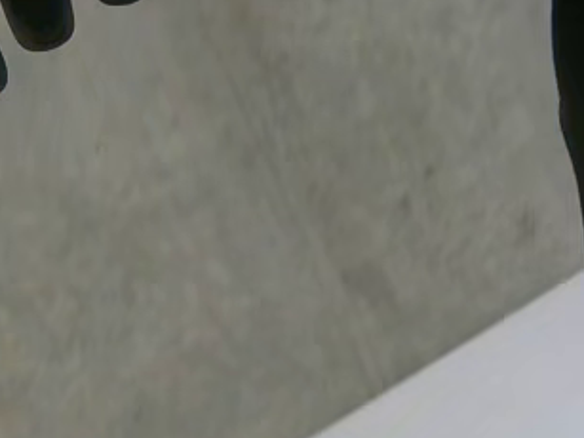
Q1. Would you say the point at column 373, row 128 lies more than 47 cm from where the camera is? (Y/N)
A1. Y

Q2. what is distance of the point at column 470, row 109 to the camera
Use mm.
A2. Maybe 739 mm.

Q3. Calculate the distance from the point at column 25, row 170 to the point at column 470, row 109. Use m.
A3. Just about 0.418 m.

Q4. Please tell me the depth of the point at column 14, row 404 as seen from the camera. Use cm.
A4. Depth: 59.8 cm.

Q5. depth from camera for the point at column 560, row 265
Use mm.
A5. The point at column 560, row 265 sits about 778 mm away.

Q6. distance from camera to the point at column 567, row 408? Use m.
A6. 0.536 m or so.

